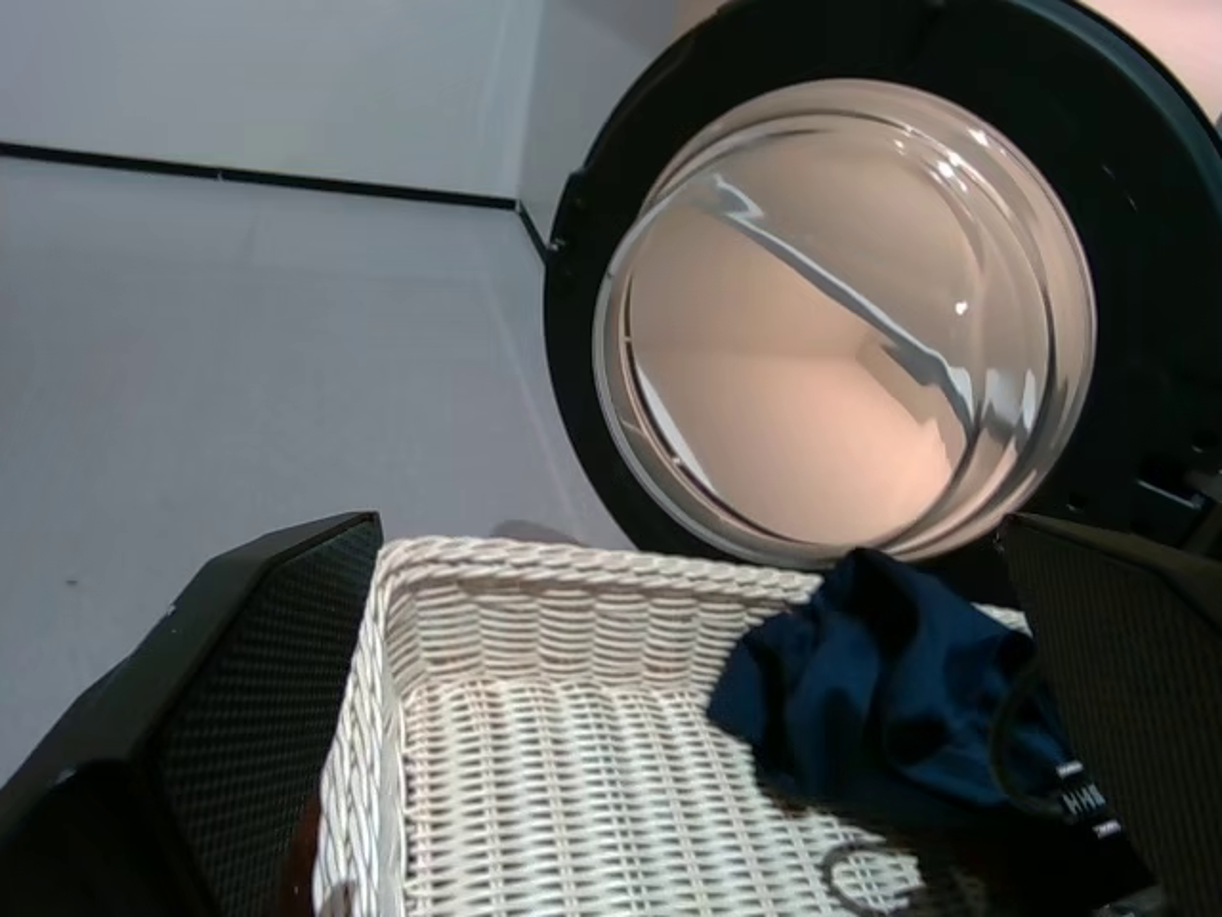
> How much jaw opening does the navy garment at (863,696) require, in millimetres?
110 mm
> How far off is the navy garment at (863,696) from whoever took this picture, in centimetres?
30.9 cm
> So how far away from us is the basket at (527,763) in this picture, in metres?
0.299 m
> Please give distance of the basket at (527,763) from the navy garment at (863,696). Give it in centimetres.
14.0 cm
